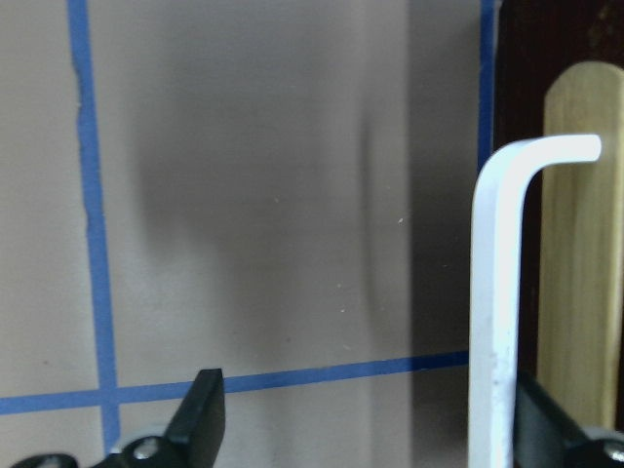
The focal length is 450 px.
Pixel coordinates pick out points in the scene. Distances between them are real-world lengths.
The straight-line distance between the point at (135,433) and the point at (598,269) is ten inches.
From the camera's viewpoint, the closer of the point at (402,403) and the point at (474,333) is the point at (474,333).
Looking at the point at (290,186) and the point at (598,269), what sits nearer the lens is the point at (598,269).
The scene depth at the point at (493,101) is twelve inches.
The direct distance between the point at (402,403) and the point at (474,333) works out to seven inches.
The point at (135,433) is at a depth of ten inches.
